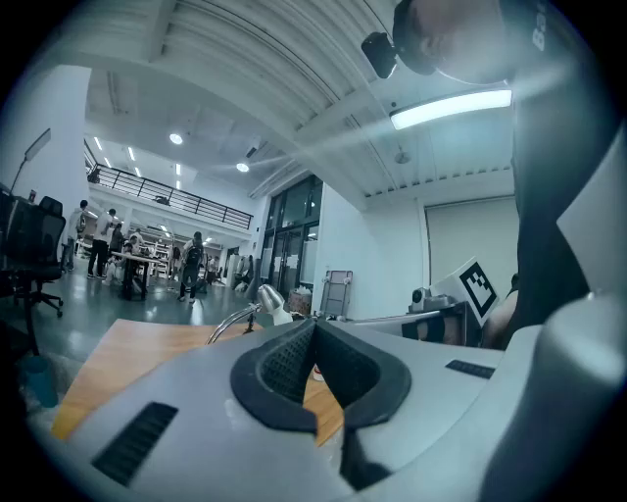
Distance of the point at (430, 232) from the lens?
216.7 centimetres

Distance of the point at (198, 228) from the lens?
471.6 centimetres

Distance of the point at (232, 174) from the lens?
492.0 centimetres

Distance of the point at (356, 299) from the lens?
269.8 centimetres

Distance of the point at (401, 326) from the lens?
11.6 centimetres

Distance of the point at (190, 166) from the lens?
401.2 centimetres

